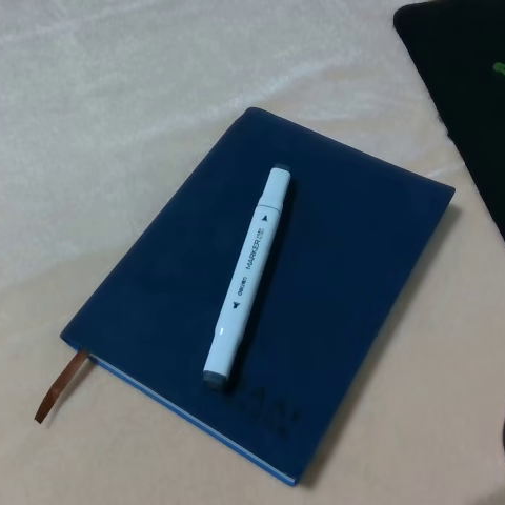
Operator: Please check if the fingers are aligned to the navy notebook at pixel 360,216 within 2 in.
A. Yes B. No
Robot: B
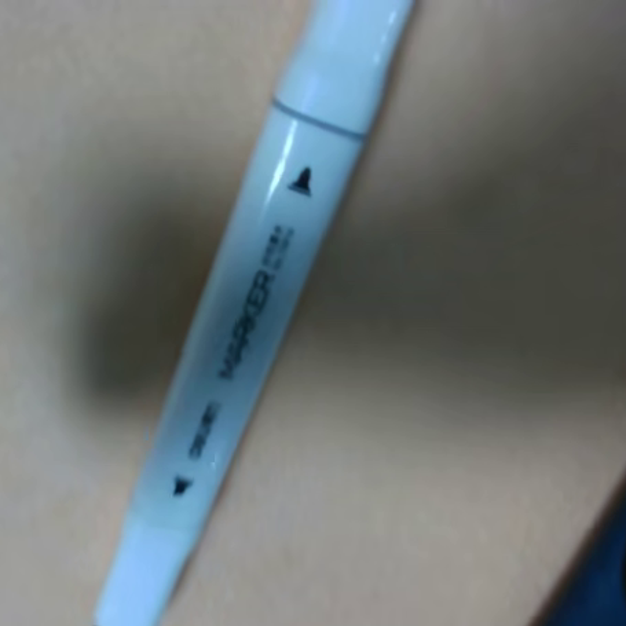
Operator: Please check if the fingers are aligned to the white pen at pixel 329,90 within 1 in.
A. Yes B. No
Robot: B
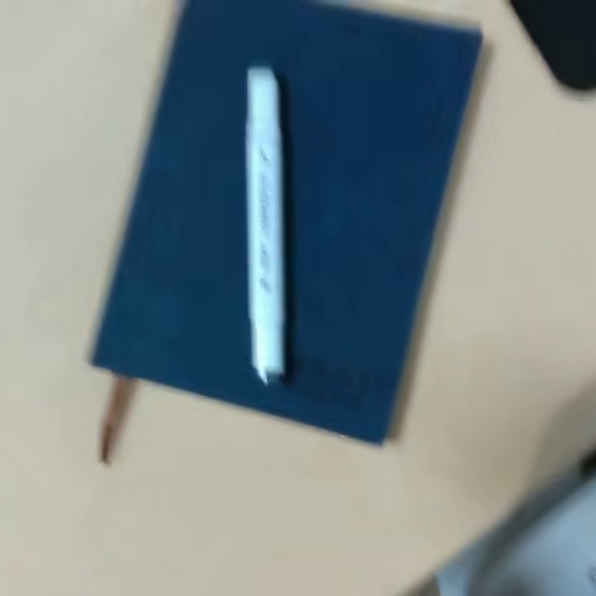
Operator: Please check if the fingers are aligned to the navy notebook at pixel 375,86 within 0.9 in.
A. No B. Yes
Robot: A
